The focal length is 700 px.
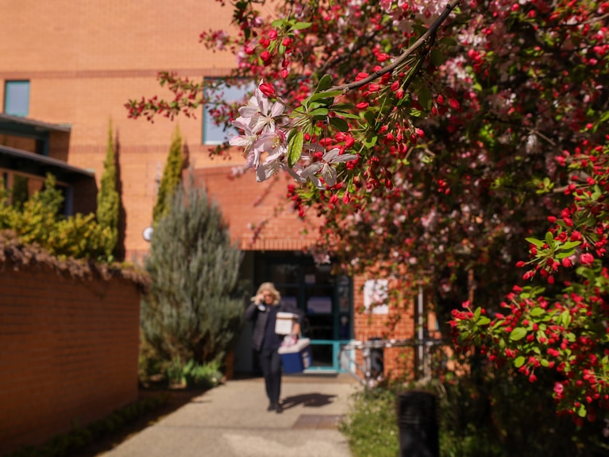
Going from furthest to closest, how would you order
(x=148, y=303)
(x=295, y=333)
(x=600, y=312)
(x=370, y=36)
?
(x=148, y=303) → (x=295, y=333) → (x=370, y=36) → (x=600, y=312)

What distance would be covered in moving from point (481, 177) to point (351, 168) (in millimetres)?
2234

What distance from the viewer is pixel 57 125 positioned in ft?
59.0

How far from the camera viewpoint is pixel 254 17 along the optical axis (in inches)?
176

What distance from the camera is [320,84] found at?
2.02m

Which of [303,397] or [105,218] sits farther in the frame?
[105,218]

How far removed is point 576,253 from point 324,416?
6.94m

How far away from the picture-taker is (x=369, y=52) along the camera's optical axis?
18.2 ft

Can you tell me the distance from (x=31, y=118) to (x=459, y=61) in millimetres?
15155

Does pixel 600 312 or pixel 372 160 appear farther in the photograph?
pixel 600 312

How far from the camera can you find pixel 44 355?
712 cm

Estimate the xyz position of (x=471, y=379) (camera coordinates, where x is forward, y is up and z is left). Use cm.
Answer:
(729, -156, -172)

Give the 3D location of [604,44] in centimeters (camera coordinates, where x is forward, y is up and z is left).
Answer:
(425, 110, -180)

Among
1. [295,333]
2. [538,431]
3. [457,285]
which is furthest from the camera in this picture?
[295,333]

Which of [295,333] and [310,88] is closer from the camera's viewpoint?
[310,88]

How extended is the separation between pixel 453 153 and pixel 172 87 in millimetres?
2288

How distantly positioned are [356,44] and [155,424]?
5791 millimetres

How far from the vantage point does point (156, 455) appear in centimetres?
717

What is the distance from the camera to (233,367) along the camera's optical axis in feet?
49.1

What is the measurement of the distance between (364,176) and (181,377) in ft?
37.8

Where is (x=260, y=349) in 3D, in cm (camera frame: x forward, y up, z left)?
(1069, -183, 68)

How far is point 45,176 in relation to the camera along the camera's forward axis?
17.3 metres

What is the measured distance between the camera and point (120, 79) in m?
18.0
